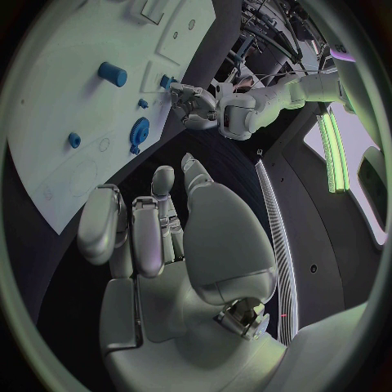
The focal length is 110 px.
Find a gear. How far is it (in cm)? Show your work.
Pixel: (140, 132)
Endpoints: (130, 151), (146, 118)
Size in pixels = √((146 − 130)² + (151 − 118)²) = 37 px
True size ≈ 8.0 cm
Depth = focal length × true size ÷ size in pixels = 110 × 8.0 ÷ 37 = 23.8 cm
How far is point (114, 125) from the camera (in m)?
0.156
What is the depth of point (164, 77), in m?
0.184
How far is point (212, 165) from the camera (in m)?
1.339
